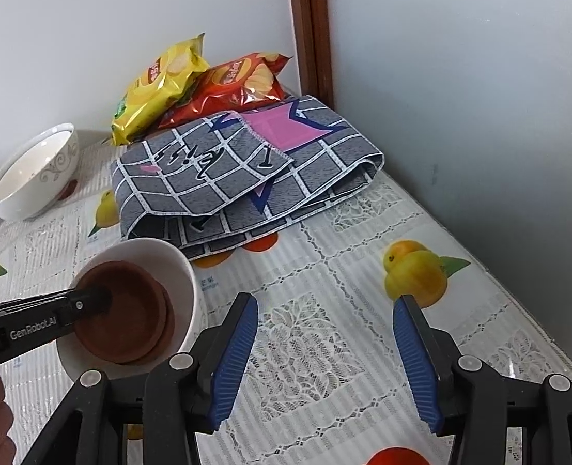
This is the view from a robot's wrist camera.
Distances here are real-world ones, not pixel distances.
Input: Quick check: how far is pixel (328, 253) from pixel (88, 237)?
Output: 10.9 inches
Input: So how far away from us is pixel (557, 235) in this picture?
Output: 9.6 inches
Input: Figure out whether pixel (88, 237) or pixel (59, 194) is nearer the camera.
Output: Pixel (88, 237)
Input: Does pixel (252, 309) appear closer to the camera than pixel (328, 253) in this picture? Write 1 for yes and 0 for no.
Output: 1
